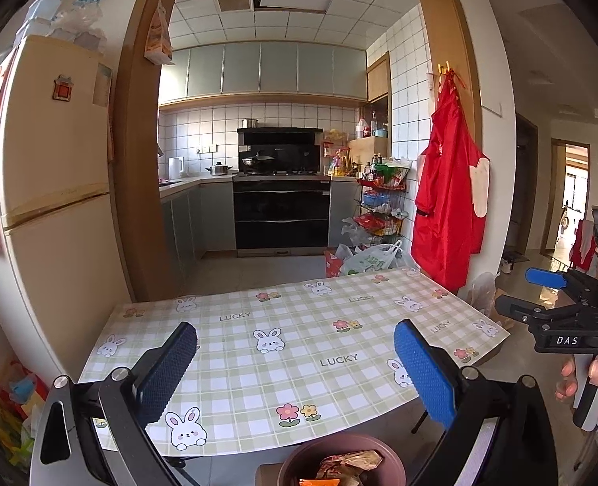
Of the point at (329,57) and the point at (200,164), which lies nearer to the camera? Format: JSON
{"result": "point at (329,57)"}
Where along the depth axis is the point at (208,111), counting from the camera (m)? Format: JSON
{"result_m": 2.36}
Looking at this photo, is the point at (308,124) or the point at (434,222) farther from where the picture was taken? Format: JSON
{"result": "point at (308,124)"}
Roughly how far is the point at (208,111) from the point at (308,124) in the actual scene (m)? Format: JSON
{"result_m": 1.16}
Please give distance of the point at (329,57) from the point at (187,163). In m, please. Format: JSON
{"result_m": 1.97}
